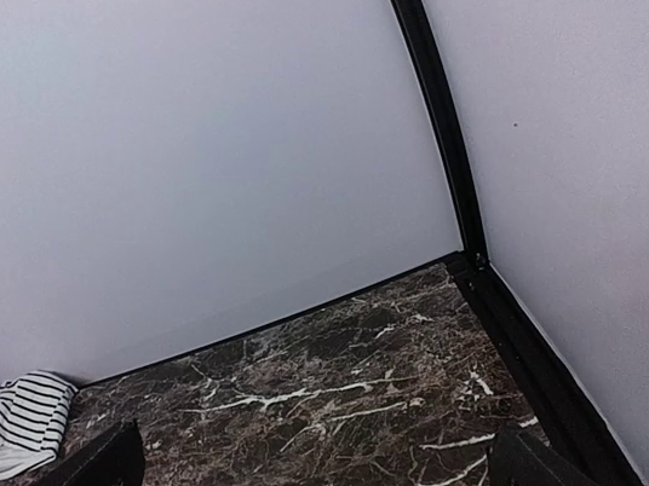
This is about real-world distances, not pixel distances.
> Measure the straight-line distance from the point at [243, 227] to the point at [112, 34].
My estimate is 31.9 centimetres.
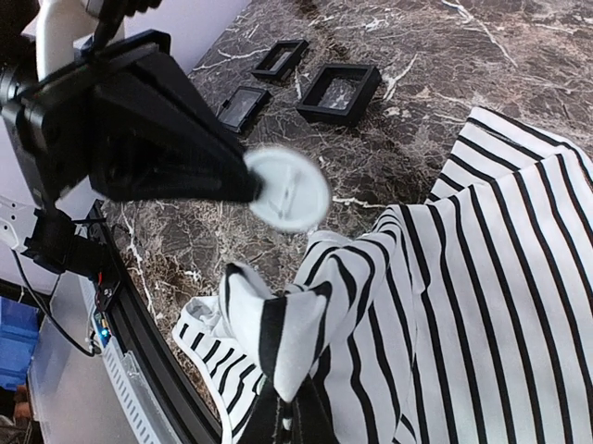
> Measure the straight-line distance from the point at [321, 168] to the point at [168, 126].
My estimate is 19.7 centimetres.
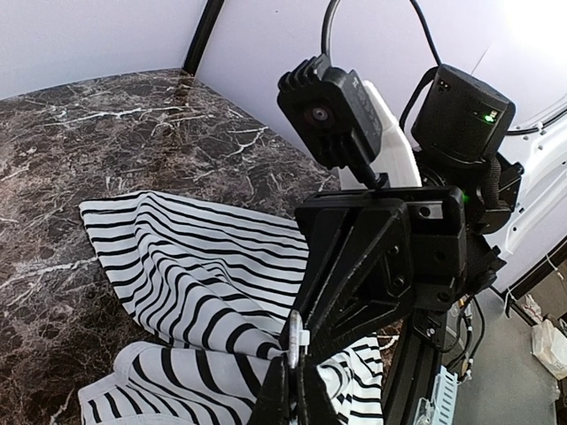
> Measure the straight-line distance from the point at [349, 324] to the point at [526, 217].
My estimate is 34.6 centimetres.
